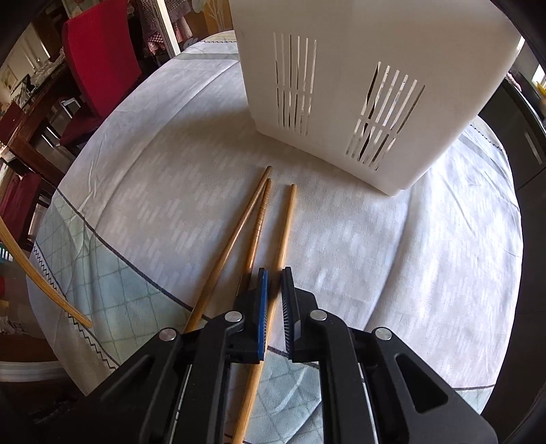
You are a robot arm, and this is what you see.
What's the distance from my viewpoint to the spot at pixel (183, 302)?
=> about 12.6 cm
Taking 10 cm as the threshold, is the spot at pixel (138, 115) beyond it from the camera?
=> yes
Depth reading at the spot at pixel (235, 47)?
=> about 23.9 cm
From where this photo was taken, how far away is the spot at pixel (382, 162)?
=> about 11.7 cm
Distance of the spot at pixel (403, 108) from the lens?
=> about 7.5 cm
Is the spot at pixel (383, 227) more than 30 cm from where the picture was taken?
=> no
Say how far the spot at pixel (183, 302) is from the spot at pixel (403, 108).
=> about 17.1 cm
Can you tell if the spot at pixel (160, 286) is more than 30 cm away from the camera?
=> no
